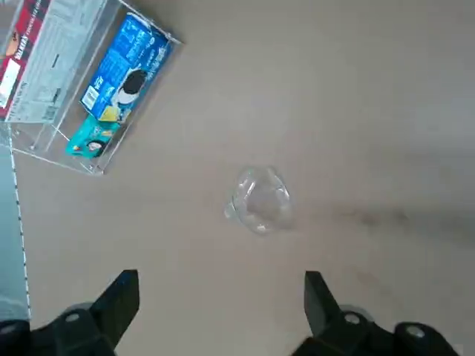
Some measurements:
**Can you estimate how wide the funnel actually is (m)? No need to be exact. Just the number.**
0.11

